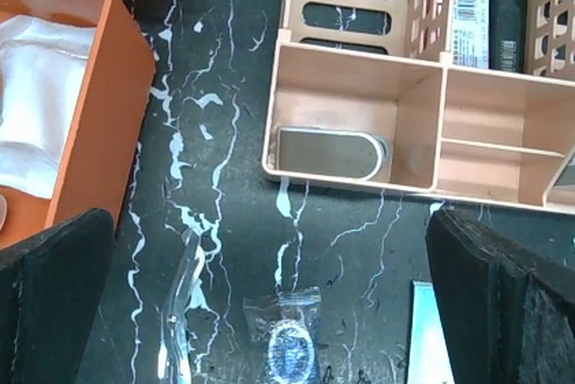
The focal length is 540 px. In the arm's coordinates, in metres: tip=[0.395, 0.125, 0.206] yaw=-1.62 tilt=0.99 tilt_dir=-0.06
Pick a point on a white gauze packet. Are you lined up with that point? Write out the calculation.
White gauze packet: pixel (41, 53)
Going straight down, the gripper lands at: (271, 219)
Gap right in the image ~ -0.133 m
Gap up in the image ~ 0.096 m
Image right, in the arm's axes = (cos(yaw), sin(yaw)) = (cos(-1.62), sin(-1.62)) = (-0.049, -0.999)
Image up, in the arm's axes = (-sin(yaw), cos(yaw)) = (0.999, -0.049)
Move = gap right * image right + gap up * image up = -0.133 * (-0.049, -0.999) + 0.096 * (0.999, -0.049) = (0.102, 0.128) m
Goal = tip + move = (0.395, 0.125) + (0.102, 0.128) = (0.497, 0.253) m
Length of the move = sqrt(0.102**2 + 0.128**2) = 0.164 m
Lined up (within 0.02 m)? 0.164 >= 0.02, so no
